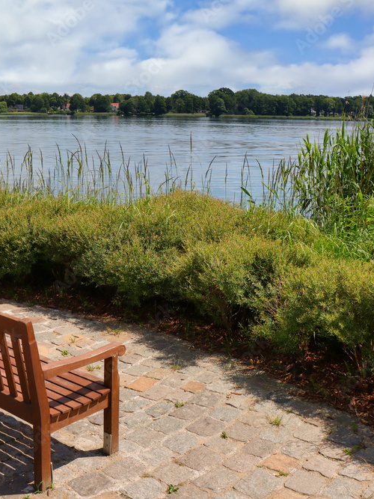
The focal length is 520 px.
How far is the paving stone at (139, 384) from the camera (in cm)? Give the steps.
Opposite edges: (125, 386), (156, 380)
True size ≈ 23.7 cm
Size in the image = √((156 − 125)² + (386 − 380)²) = 32 px
Depth = focal length × true size / size in the image = 520 × 23.7 / 32 = 385.1 cm
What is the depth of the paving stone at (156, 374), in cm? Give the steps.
Opposite edges: (144, 375), (172, 371)
True size ≈ 22.6 cm
Size in the image = √((172 − 144)² + (375 − 371)²) = 28 px
Depth = focal length × true size / size in the image = 520 × 22.6 / 28 = 419.7 cm
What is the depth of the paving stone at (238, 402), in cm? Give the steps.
Opposite edges: (227, 397), (253, 403)
True size ≈ 18.5 cm
Size in the image = √((253 − 227)² + (403 − 397)²) = 27 px
Depth = focal length × true size / size in the image = 520 × 18.5 / 27 = 356.3 cm
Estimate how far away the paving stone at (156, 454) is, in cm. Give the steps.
Opposite edges: (142, 460), (171, 450)
True size ≈ 17.7 cm
Size in the image = √((171 − 142)² + (460 − 450)²) = 31 px
Depth = focal length × true size / size in the image = 520 × 17.7 / 31 = 296.9 cm
